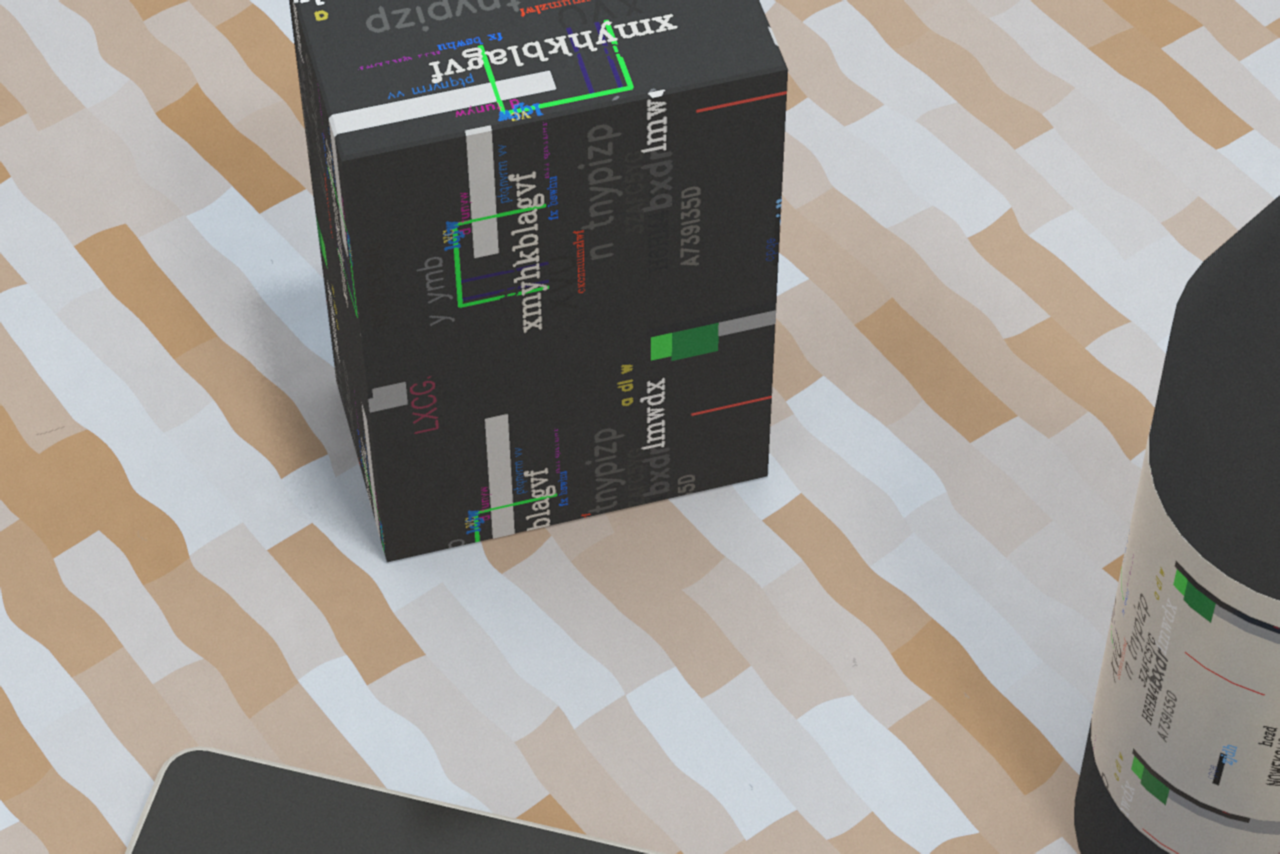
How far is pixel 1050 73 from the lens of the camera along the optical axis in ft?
3.122

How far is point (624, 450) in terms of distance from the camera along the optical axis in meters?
0.837

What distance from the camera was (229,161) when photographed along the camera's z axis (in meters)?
0.932

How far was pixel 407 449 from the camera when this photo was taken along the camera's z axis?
81.1 cm

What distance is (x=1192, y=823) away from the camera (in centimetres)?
73.5

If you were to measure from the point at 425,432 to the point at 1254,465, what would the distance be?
0.245 metres

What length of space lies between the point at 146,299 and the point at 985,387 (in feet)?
0.760

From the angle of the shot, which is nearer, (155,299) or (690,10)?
(690,10)

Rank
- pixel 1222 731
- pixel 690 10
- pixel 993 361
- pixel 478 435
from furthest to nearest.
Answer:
pixel 993 361
pixel 478 435
pixel 690 10
pixel 1222 731

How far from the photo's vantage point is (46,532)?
854 millimetres

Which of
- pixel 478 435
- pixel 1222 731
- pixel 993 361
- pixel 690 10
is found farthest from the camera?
pixel 993 361

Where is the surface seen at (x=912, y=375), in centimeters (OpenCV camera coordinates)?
(7.4, -1.4, 88.5)

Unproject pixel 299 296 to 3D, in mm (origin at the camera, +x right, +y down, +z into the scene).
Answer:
(-94, -36, 902)

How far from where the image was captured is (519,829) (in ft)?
2.594

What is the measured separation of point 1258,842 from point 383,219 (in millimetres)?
242

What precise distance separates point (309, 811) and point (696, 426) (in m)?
0.140

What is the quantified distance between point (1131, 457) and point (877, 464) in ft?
0.222

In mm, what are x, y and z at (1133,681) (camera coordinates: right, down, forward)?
(109, 56, 722)

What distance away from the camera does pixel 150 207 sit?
3.023 feet

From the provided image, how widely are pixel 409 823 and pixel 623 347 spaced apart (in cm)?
12.7

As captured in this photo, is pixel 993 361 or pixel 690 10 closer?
pixel 690 10

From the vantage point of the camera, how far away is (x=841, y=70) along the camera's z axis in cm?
95.2

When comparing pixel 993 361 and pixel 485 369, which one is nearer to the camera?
pixel 485 369
